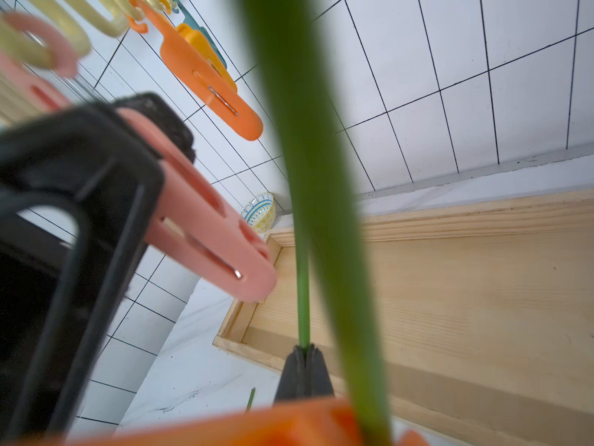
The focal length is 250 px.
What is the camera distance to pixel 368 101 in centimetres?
40.1

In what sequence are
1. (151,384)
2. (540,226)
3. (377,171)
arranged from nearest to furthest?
(540,226)
(377,171)
(151,384)

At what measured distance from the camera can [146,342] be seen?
25.23 inches

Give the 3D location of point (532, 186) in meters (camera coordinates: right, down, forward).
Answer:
(0.326, -0.047, 0.335)

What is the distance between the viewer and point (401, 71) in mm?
354

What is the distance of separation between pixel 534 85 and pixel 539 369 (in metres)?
0.32

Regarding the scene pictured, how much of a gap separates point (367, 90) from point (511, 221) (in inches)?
10.27

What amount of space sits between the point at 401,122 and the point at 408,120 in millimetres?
12

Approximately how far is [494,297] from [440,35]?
306 millimetres

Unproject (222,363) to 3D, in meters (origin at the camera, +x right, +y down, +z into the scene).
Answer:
(-0.138, 0.244, 0.470)

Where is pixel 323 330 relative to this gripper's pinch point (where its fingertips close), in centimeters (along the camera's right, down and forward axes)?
(3.8, 10.2, 28.3)

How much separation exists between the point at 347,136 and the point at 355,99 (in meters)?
0.07

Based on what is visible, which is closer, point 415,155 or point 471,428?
point 471,428

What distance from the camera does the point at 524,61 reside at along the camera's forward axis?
30.1cm

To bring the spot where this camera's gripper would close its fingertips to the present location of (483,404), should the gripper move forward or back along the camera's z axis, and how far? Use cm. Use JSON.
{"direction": "forward", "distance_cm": 13.8}

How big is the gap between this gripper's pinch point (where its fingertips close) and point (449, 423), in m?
0.20

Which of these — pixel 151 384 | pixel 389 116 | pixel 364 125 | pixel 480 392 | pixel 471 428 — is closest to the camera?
pixel 471 428

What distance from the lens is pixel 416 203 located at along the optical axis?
0.43 meters

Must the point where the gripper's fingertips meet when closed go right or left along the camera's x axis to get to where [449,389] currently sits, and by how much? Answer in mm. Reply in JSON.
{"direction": "right", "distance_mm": 155}

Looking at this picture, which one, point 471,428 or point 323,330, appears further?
point 323,330

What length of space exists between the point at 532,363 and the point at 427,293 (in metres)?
0.11

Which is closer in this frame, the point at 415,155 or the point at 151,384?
the point at 415,155

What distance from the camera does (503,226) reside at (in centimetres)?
29.8

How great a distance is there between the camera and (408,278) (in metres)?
0.35

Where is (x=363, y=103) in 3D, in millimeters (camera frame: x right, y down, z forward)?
(109, -183, 405)

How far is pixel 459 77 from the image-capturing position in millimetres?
334

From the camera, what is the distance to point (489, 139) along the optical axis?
0.38 m
